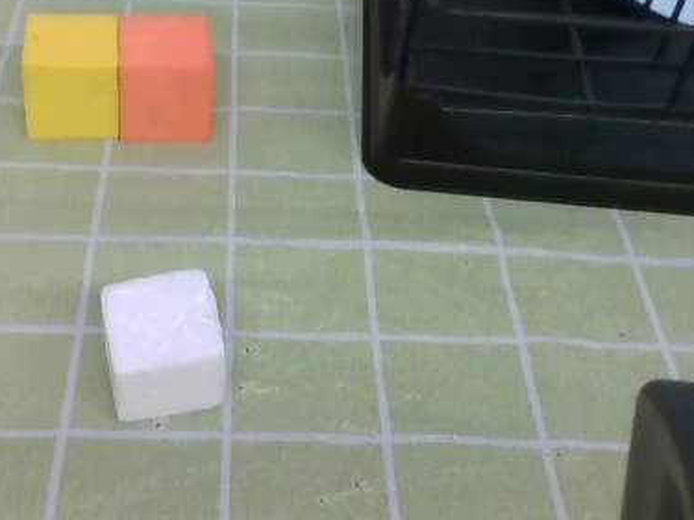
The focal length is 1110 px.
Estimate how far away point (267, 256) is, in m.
0.42
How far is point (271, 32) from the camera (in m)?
0.54
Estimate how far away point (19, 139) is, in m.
0.47
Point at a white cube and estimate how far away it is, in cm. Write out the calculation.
Pixel: (165, 345)
Edge pixels: (154, 276), (175, 413)
Size in the image = √((175 − 154)² + (413 − 276)²) = 139 px
Actual size ≈ 4.4 cm
Distance = focal length × actual size / size in the image = 1110 × 4.4 / 139 = 35.1 cm
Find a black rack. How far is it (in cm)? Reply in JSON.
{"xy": [522, 80], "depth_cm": 48.0}
